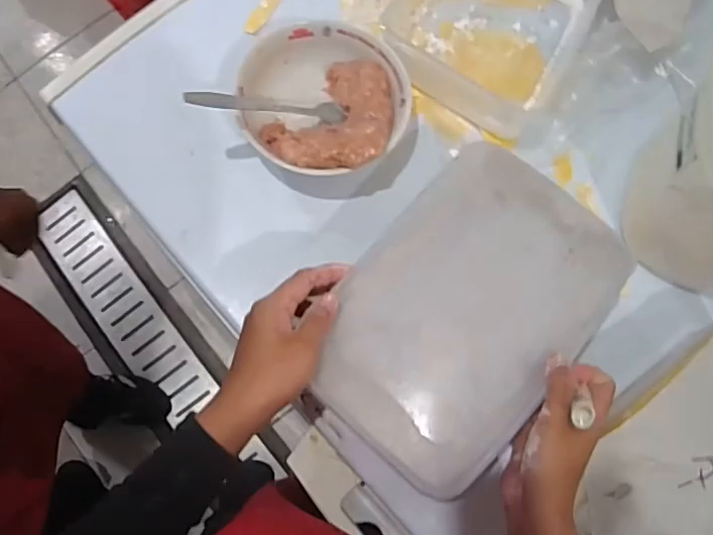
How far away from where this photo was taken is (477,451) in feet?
1.312

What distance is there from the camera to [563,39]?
0.600 m

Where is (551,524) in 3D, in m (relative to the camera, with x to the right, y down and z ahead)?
(0.133, 0.164, 0.369)

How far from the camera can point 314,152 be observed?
0.489m

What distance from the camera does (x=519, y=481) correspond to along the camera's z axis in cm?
39.2

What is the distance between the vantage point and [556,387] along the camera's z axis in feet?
1.298

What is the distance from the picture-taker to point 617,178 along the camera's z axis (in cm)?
57.3

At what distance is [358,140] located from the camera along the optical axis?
48.1cm

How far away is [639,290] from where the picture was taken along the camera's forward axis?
1.783 feet

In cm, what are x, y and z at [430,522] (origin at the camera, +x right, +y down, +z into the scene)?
(6.7, 20.4, 47.4)

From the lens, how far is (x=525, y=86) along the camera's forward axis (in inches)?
22.82
